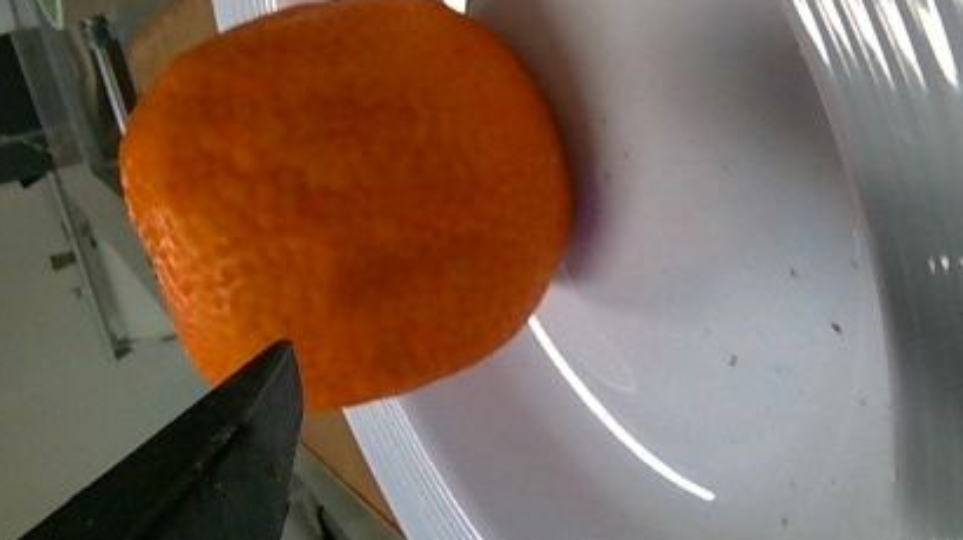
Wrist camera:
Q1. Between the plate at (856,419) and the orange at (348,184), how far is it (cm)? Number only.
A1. 7.7

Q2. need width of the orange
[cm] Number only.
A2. 6.6

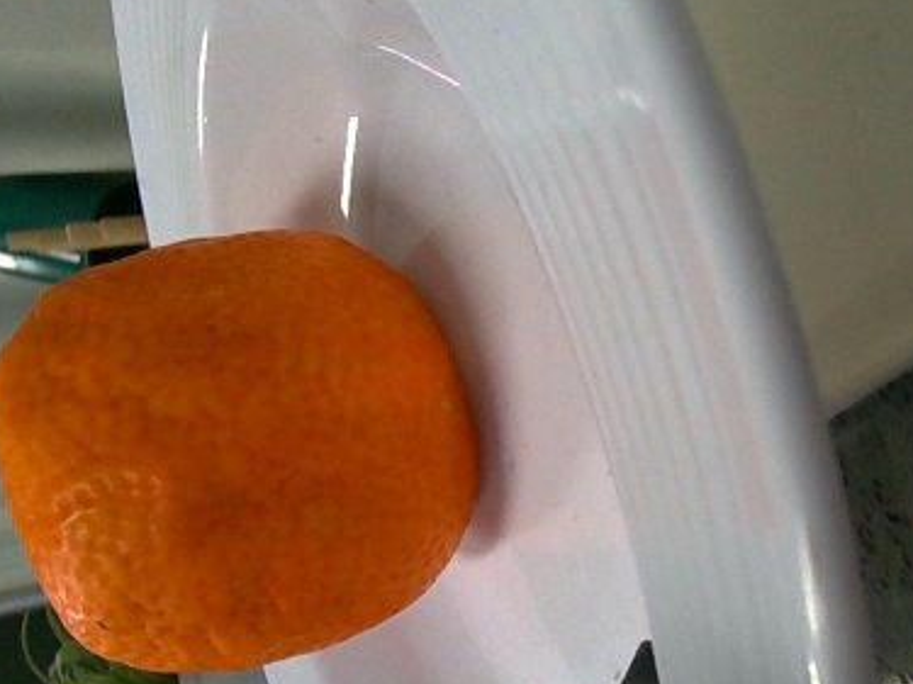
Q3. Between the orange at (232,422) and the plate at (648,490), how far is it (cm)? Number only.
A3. 8.0

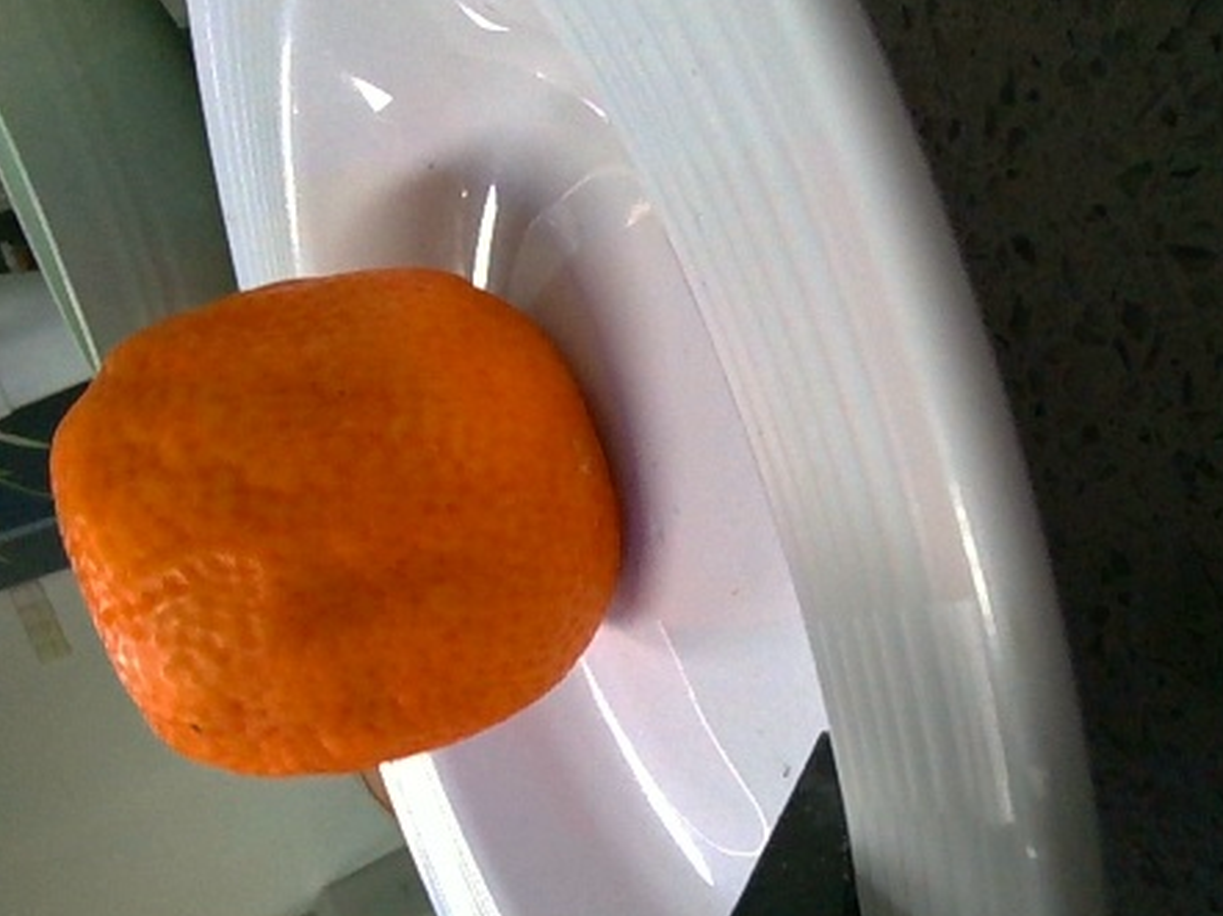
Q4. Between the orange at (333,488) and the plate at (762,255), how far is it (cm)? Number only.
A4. 7.8

